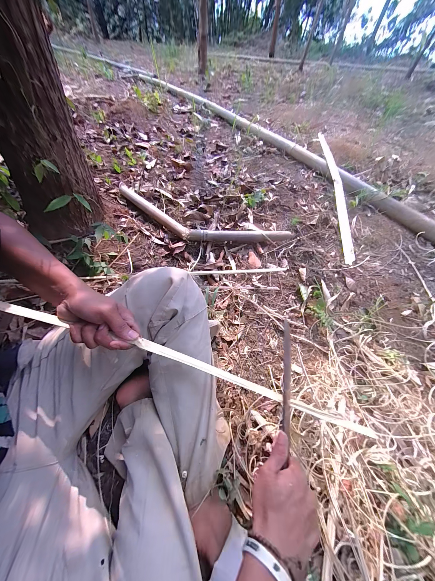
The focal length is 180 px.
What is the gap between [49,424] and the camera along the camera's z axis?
298 mm

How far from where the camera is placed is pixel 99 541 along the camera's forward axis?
0.870ft

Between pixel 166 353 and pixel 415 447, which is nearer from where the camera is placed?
pixel 166 353

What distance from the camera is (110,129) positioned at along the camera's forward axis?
4.910 ft

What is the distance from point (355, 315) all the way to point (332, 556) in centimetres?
53.1

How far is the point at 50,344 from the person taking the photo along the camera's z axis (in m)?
0.35

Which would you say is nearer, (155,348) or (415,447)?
(155,348)

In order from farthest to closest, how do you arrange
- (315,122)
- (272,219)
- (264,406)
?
(315,122)
(272,219)
(264,406)

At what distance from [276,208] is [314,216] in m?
0.17

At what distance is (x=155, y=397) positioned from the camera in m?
0.34

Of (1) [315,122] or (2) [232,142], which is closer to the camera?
(2) [232,142]

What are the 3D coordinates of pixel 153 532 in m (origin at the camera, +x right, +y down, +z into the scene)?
(-0.088, 0.331, 0.252)

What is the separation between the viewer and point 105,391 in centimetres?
34.7

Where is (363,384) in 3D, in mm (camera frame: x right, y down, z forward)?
(387, 249, 488)

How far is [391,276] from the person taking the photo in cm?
67.7

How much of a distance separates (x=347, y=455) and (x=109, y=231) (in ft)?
3.09

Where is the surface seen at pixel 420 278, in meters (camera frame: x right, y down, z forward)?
(0.757, -0.045, 0.685)

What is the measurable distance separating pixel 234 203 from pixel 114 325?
800 mm

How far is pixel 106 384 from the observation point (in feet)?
1.12

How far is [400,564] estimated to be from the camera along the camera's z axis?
31.1cm

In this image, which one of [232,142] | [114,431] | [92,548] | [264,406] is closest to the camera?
[92,548]

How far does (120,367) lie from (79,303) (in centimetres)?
15.2
